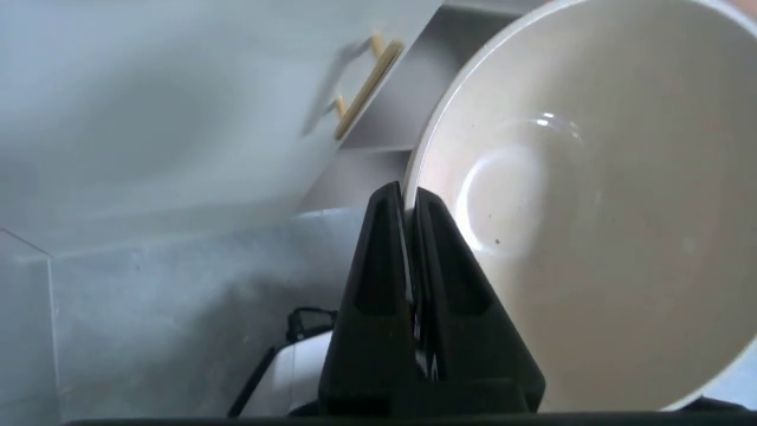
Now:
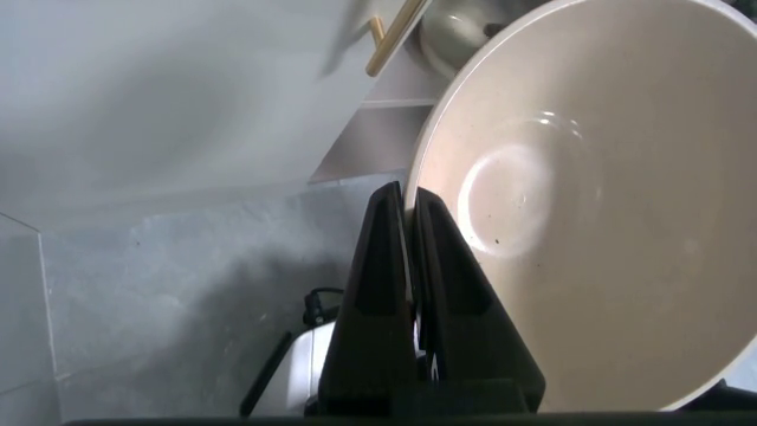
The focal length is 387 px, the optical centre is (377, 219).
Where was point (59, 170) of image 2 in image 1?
[80, 207]
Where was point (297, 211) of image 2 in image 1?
[284, 238]
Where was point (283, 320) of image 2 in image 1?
[267, 337]
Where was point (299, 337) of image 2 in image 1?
[281, 352]
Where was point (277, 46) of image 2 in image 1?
[260, 117]
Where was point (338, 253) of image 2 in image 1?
[322, 275]
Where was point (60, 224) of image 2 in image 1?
[71, 250]
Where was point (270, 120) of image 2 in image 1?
[256, 165]
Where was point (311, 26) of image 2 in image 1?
[285, 103]
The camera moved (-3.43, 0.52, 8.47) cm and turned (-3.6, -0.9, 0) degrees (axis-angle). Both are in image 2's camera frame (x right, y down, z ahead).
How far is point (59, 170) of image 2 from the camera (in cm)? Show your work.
Match in image 1: (80, 207)
Lens distortion: small
Without the rotation = (80, 207) rotated by (3.6, 0.9, 0) degrees = (88, 183)
Disparity in x = 88 - 59 = 29 px
Pixels from centre = 88 - 377 = -289 px
Depth = (focal length · move right - pixels from centre · move ahead) / disparity = (387 · (-3.43) - (-289) · 8.47) / 29 = (-1327.41 - (-2447.83)) / 29 = 1120.42 / 29 = 38.6 cm
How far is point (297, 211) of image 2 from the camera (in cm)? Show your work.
Match in image 1: (284, 238)
Lens distortion: small
Without the rotation = (284, 238) rotated by (3.6, 0.9, 0) degrees = (291, 214)
Disparity in x = 291 - 297 = -6 px, too small to triangulate
Depth by eye ≈ 84.4 cm
